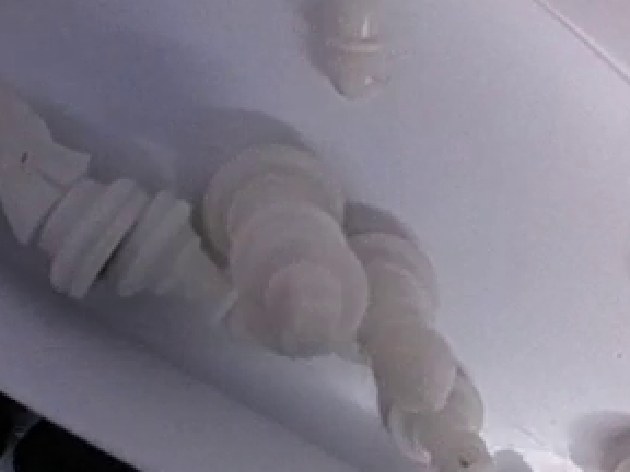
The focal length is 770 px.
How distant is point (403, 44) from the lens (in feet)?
0.354

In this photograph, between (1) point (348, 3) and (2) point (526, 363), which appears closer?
(1) point (348, 3)

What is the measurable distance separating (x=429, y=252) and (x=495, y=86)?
27mm

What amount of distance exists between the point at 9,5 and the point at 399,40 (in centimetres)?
5.5

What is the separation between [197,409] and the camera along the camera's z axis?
10.7 cm

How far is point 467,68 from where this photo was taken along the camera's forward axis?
110 millimetres

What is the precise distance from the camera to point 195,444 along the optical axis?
0.321ft

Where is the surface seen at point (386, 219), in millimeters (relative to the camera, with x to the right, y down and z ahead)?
(10, -2, 114)

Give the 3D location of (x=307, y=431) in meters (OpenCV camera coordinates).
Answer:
(-0.001, 0.031, 0.121)

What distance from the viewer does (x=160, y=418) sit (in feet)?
0.323

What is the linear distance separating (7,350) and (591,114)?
90mm

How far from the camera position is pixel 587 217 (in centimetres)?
11.8

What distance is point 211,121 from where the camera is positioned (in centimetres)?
10.7

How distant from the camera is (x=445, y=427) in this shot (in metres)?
0.113

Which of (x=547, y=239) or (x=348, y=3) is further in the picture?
(x=547, y=239)

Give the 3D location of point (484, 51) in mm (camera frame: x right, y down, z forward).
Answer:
(25, -27, 110)

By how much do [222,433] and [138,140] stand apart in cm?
4.3

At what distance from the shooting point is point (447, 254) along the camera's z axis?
117 mm

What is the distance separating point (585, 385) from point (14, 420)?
0.310 ft

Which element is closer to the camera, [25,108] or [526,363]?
[25,108]
